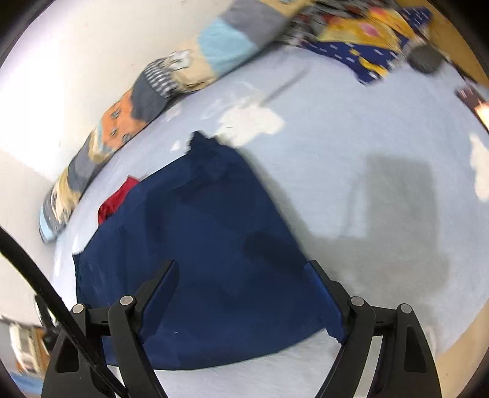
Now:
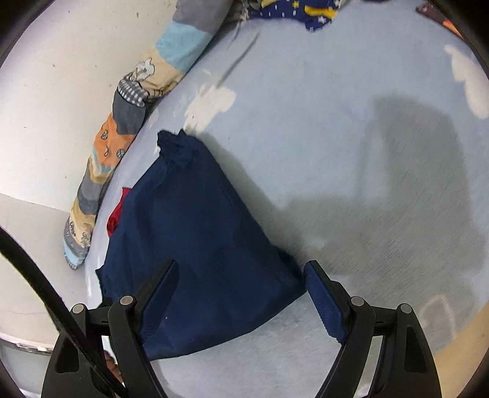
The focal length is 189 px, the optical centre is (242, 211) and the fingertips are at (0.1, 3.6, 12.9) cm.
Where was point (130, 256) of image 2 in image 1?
[127, 252]
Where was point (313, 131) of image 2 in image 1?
[360, 182]
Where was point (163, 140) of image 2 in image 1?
[196, 142]
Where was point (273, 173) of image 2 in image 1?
[320, 212]
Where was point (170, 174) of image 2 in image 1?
[196, 179]
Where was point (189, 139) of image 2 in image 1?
[227, 150]
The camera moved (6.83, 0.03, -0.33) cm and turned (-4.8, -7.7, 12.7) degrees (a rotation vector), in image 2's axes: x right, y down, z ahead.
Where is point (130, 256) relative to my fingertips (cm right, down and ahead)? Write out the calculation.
Same point in image 1: (127, 252)
Lens distortion: too large to triangulate
Estimated depth ~ 28.2 cm
Right of the camera ~ -19.6 cm
Down from the camera ~ 7.9 cm
From the fingertips = (right, down, depth) - fingertips = (-19.6, 7.9, 28.2) - (0.1, 3.6, 12.9) = (-19.7, 4.3, 15.3) cm
Would closing now pinch that exact spot? no
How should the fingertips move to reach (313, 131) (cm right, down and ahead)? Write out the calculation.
Same point in image 1: (360, 182)
Lens distortion: too large to triangulate
Estimated depth ~ 15.3 cm
Right of the camera ~ 6.5 cm
Down from the camera ~ -7.3 cm
From the fingertips = (right, down, depth) - fingertips = (6.5, -7.3, 15.3) - (0.1, 3.6, 12.9) = (6.4, -10.9, 2.4) cm
Would closing now pinch that exact spot? no
